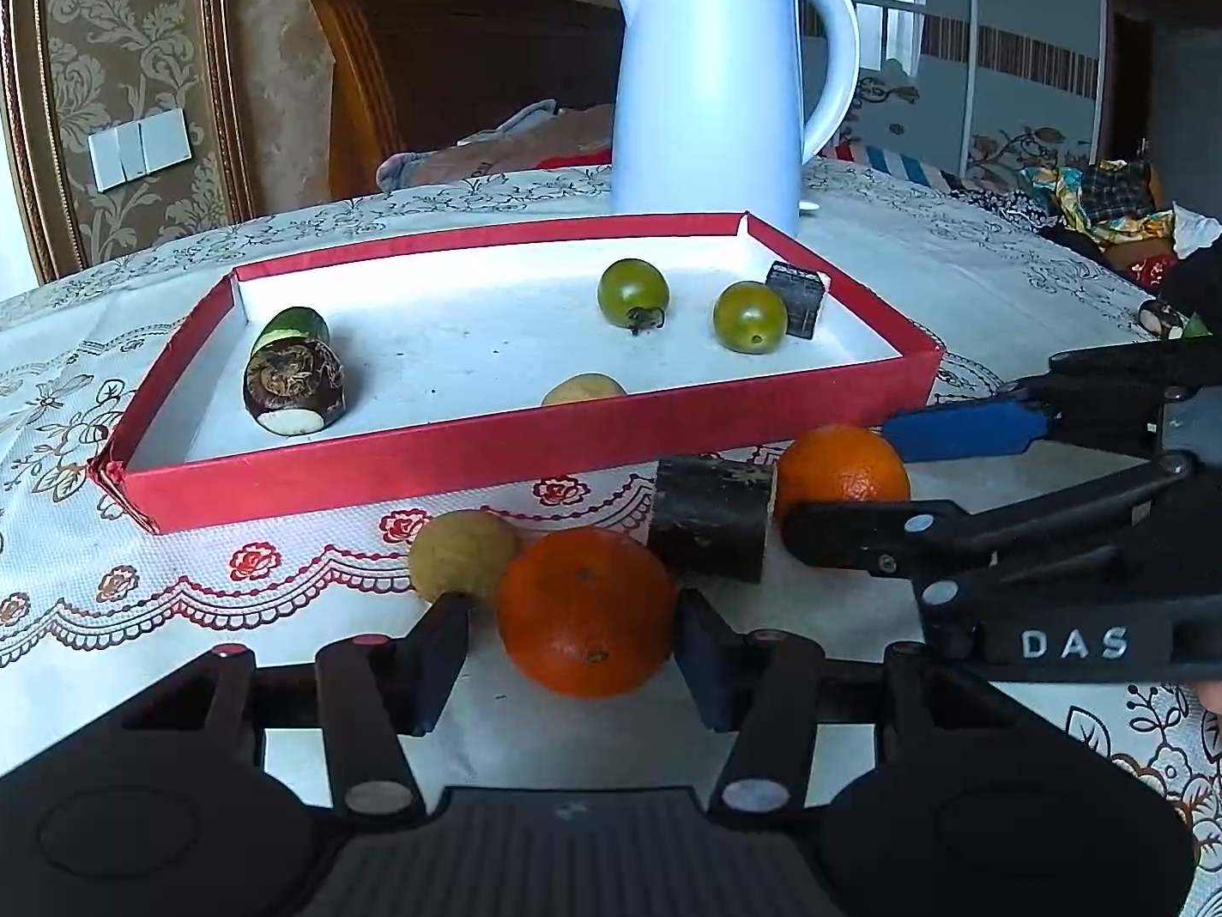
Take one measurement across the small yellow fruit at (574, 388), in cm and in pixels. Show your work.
True span ~ 2.3 cm
Endpoints: (549, 392), (616, 382)
Span in pixels = sqrt((616 - 549)**2 + (392 - 382)**2) = 68 px
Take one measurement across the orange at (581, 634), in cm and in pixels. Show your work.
True span ~ 3.9 cm
Endpoints: (577, 695), (590, 526)
Span in pixels = sqrt((590 - 577)**2 + (695 - 526)**2) = 169 px
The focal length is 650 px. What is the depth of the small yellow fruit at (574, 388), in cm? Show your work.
Distance from the camera = focal length * true span / span in pixels = 650 * 2.3 / 68 = 22.0 cm
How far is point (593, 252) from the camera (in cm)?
36.7
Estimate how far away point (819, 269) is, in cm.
31.2
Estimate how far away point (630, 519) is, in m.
0.207
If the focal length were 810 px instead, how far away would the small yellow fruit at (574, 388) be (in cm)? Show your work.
Distance from the camera = focal length * true span / span in pixels = 810 * 2.3 / 68 = 27.4 cm
